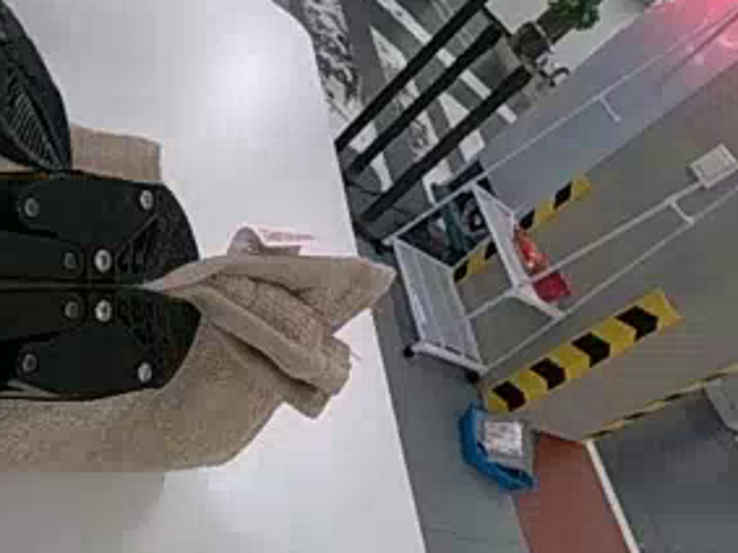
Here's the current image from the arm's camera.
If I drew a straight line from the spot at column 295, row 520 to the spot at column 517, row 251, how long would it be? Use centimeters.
182.9 centimeters.
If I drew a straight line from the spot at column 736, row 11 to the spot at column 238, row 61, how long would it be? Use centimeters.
187.3 centimeters.
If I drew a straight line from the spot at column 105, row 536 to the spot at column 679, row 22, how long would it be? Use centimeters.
262.3 centimeters.
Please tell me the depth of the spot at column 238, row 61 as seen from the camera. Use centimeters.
62.6 centimeters.
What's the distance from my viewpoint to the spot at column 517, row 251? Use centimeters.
205.4 centimeters.
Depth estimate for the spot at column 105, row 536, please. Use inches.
10.3 inches.
